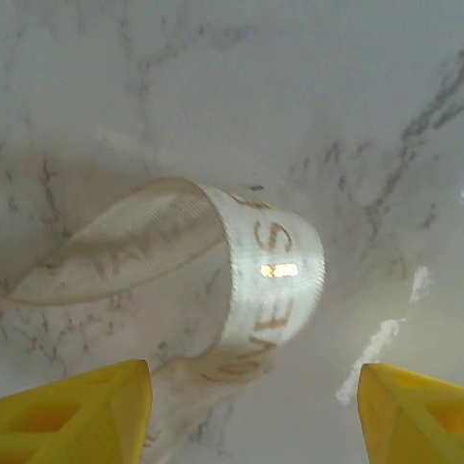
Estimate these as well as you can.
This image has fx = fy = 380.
For the fingers to point straight at the ribbon at (274,270), how much horizontal and vertical travel is needed?
[A] right: 0.1 inches, up: 1.3 inches [B] right: 0.1 inches, down: 1.3 inches
A
